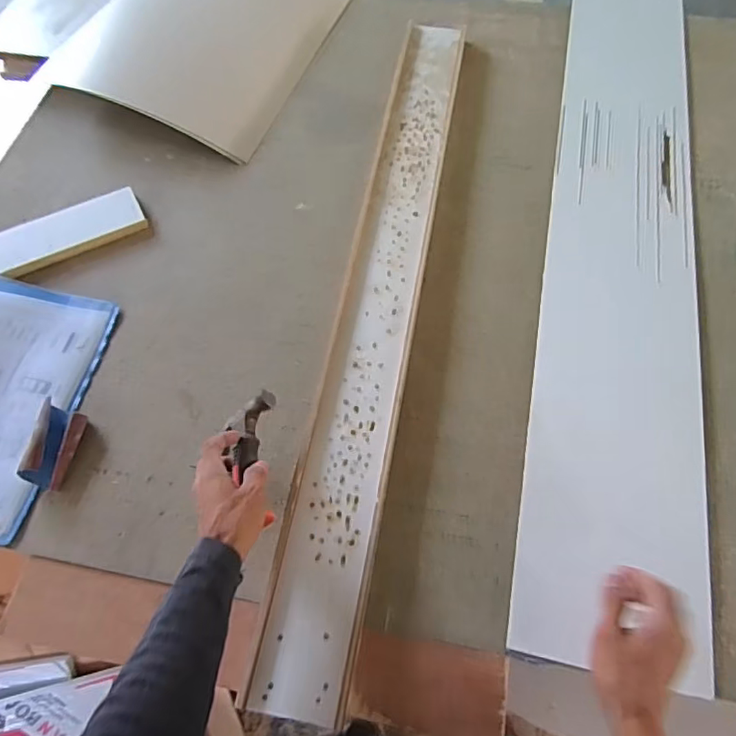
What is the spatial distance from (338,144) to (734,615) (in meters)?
0.865

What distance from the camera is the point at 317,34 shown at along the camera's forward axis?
1037 millimetres

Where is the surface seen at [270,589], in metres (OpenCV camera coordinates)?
(-0.109, 0.246, 0.594)

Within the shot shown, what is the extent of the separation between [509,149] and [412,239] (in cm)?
27.1

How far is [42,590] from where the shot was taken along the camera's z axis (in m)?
0.628

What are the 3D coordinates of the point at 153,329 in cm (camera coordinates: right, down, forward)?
(-30.6, -5.4, 76.9)

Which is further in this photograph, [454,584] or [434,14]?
[434,14]

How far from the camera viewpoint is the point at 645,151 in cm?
91.1

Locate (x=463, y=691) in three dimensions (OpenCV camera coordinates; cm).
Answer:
(10.1, 34.4, 56.6)

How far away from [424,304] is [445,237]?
0.430ft

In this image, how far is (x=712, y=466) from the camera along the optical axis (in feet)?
2.193

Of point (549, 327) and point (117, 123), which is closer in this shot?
point (549, 327)

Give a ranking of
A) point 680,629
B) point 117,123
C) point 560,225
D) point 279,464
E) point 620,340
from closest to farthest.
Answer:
point 680,629 → point 279,464 → point 620,340 → point 560,225 → point 117,123

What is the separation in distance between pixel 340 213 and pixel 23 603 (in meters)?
0.687

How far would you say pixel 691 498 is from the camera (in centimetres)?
64.2

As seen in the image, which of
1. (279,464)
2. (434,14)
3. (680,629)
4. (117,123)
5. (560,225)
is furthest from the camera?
(434,14)

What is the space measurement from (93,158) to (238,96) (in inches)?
10.70

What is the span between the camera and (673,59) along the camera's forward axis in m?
1.009

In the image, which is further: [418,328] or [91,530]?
[418,328]

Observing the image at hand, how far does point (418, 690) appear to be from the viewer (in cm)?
57.3

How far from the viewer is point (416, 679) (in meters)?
0.578

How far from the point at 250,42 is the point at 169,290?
0.547 metres

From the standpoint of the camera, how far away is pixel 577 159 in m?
0.909
